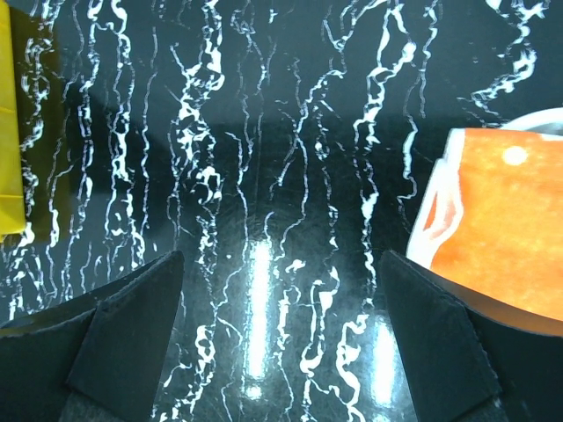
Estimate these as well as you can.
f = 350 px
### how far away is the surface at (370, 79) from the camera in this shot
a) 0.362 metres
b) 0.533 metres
a

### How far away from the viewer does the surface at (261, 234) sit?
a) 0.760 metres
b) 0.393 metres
b

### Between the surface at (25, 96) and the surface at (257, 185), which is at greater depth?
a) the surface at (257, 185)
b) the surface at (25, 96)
b

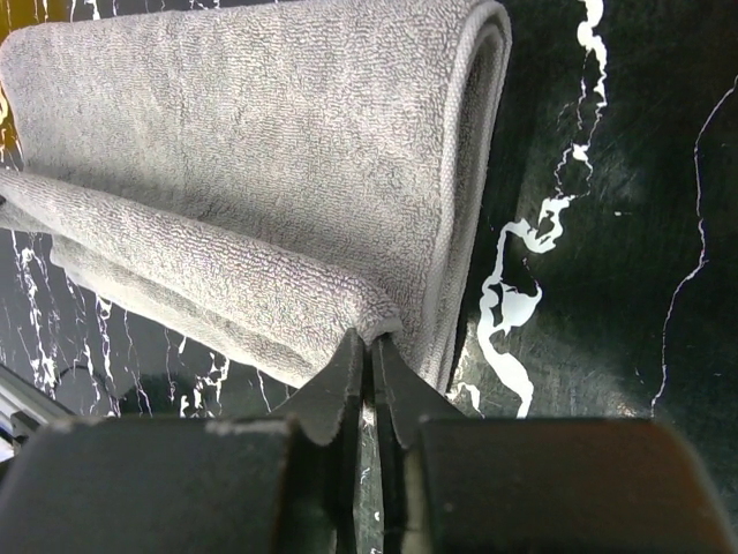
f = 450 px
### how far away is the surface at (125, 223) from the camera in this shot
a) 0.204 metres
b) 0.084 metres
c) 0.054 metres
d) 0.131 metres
a

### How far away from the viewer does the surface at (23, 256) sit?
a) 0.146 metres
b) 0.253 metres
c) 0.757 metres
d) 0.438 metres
d

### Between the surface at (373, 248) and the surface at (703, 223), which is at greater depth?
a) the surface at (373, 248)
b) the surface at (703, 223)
a

